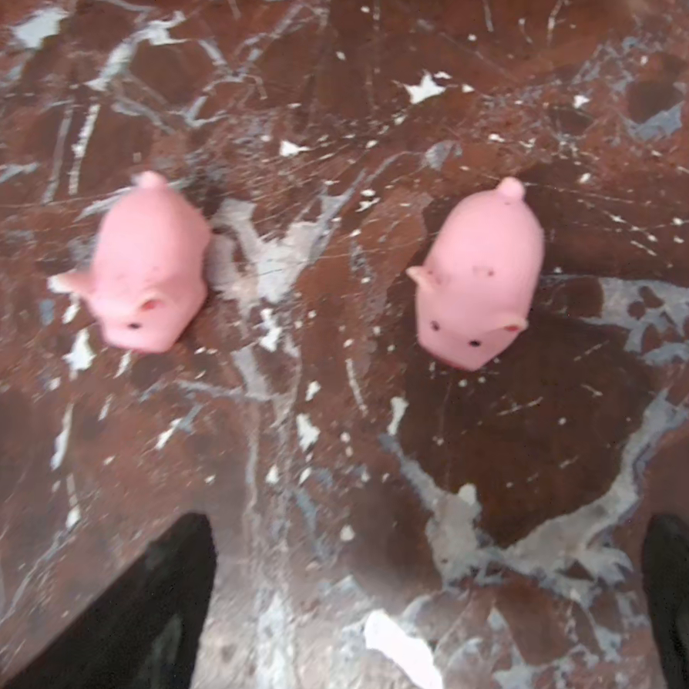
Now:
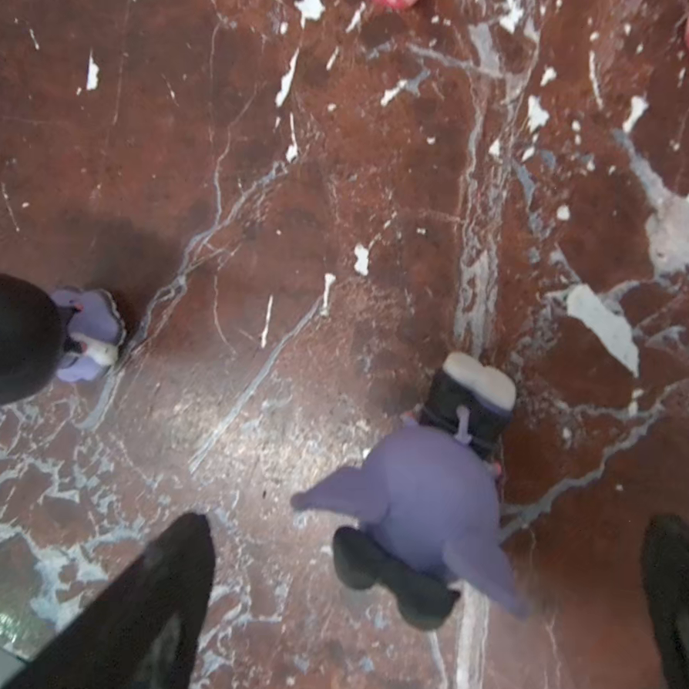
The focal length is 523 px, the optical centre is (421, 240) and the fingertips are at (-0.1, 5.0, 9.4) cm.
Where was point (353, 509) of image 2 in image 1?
out of view
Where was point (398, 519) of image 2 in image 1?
out of view
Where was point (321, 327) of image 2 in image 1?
out of view
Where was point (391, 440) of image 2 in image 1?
out of view
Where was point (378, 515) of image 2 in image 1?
out of view
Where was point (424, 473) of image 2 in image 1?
out of view
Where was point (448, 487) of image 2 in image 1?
out of view
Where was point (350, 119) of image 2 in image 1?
[128, 471]
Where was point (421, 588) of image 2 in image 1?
out of view
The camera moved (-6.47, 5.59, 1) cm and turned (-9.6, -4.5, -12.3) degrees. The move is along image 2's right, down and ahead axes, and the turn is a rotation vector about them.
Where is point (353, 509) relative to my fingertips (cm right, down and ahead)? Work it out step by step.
In image 1: out of view, so can't triangulate
Depth by eye ≈ 11.6 cm
Right of the camera ≈ -1.5 cm
Down from the camera ≈ 5.6 cm
Offset = (right, down, depth) - fingertips = (-1.5, 5.6, 11.6) - (-0.1, 5.0, 9.4) = (-1.4, 0.6, 2.2) cm
Between the fingers? no
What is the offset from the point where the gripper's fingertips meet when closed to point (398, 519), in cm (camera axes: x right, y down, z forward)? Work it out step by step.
In image 1: out of view, so can't triangulate
Depth by eye ≈ 12.0 cm
Right of the camera ≈ -0.5 cm
Down from the camera ≈ 6.0 cm
Offset = (right, down, depth) - fingertips = (-0.5, 6.0, 12.0) - (-0.1, 5.0, 9.4) = (-0.4, 1.0, 2.6) cm
Between the fingers? no
